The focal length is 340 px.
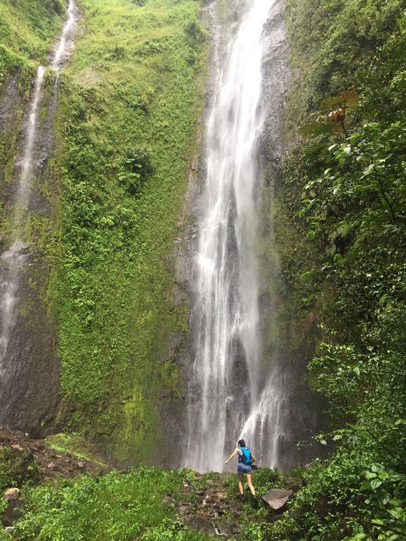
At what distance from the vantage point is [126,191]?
16844 millimetres

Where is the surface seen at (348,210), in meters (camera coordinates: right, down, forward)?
(4.22, -1.73, 9.97)

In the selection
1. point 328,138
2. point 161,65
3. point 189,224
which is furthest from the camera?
point 161,65

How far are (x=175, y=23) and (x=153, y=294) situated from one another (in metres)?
24.0

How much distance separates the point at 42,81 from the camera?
17.9 meters

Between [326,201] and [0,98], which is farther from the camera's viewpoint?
[0,98]

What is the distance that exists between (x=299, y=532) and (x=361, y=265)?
241 inches

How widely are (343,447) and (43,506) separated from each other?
17.3 ft

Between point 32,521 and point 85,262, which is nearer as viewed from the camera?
point 32,521

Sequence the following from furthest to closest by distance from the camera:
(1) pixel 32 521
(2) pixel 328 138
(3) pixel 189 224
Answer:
(3) pixel 189 224 → (2) pixel 328 138 → (1) pixel 32 521

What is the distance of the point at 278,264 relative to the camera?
1395 centimetres

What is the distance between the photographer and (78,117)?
56.6ft

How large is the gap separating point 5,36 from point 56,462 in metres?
22.3

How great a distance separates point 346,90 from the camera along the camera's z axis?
11445 mm

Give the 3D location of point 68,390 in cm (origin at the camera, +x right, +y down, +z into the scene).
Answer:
(-466, 417, 1193)

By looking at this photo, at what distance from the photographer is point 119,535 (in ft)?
17.7

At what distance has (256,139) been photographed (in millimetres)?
17781

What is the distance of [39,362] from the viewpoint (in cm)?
1179

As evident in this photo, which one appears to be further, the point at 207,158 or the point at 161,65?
the point at 161,65

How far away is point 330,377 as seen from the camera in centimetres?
437

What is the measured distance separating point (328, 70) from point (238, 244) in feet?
25.7

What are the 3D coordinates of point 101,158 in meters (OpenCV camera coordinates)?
(-5.00, -5.52, 16.89)

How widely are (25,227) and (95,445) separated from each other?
8610mm
